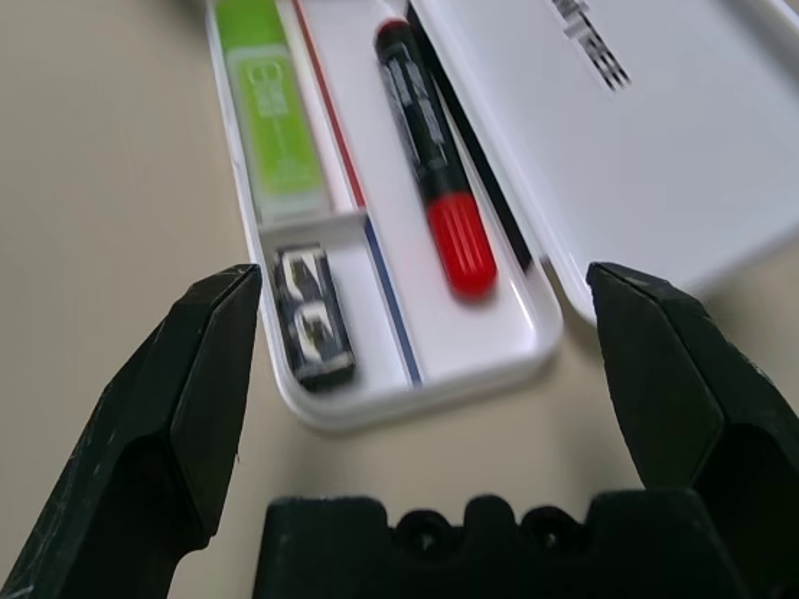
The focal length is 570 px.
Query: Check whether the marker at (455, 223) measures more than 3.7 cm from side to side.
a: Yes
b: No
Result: b: No
